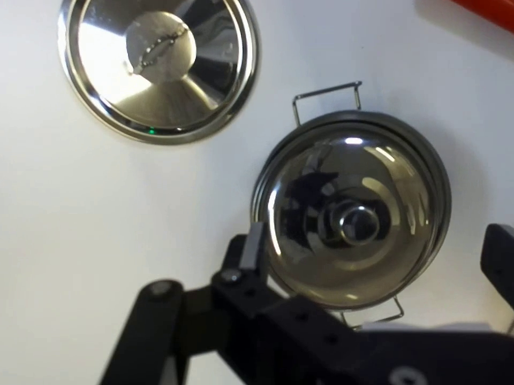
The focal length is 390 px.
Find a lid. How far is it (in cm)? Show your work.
Pixel: (160, 54)
Endpoints: (66, 71), (254, 71)
Apparent span = 254 - 66 = 188 px
Actual span ≈ 9.8 cm
Depth = focal length · actual span / apparent span = 390 · 9.8 / 188 = 20.3 cm
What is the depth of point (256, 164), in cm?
22.5
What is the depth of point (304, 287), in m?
0.194
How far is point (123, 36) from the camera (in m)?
0.204
